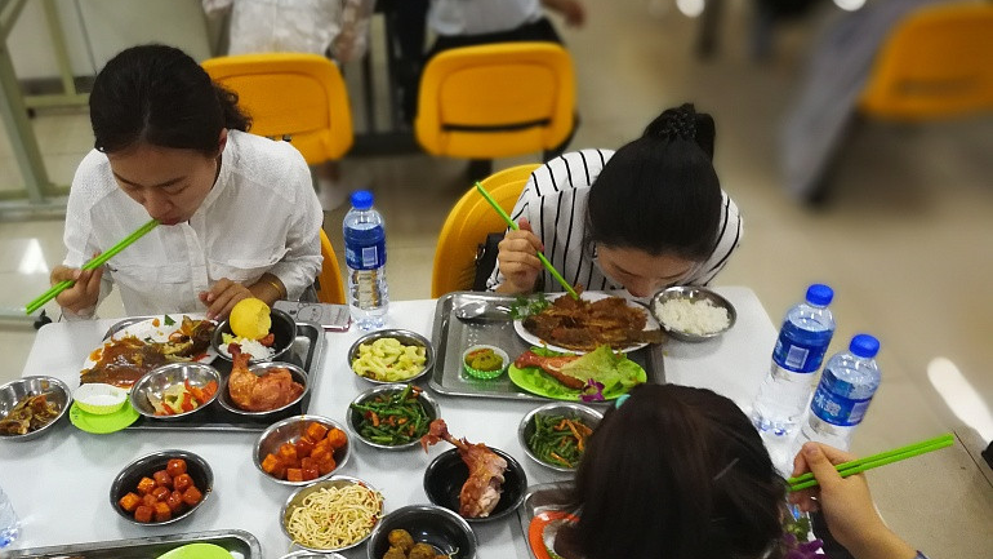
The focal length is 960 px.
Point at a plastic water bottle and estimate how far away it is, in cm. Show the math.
Position in the image: (795, 363)
Edge pixels: (769, 434), (823, 284)
Span in the image = √((823 - 769)² + (434 - 284)²) = 159 px
Physical span ≈ 19.2 cm
Depth = focal length × physical span / span in the image = 960 × 19.2 / 159 = 115.9 cm
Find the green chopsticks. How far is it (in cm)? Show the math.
Position in the image: (875, 461)
Edge pixels: (788, 487), (953, 438)
Span in the image = √((953 - 788)² + (487 - 438)²) = 172 px
Physical span ≈ 17.5 cm
Depth = focal length × physical span / span in the image = 960 × 17.5 / 172 = 97.7 cm
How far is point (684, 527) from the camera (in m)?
0.802
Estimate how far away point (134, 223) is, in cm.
138.4
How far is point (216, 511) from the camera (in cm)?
109.3
